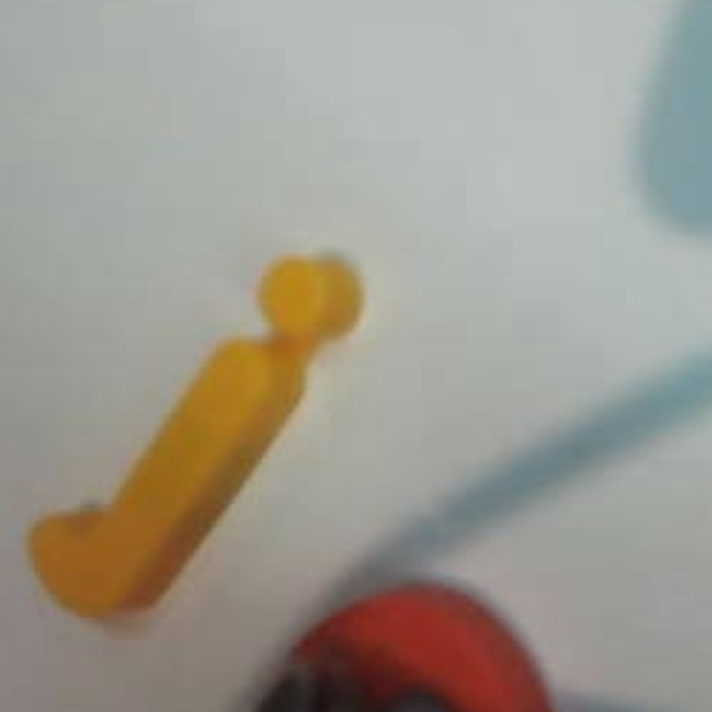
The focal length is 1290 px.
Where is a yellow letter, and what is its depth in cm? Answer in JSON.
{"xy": [189, 448], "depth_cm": 11.2}
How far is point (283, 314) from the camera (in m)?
0.109
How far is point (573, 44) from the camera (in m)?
0.103
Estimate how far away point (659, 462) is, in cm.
9.5
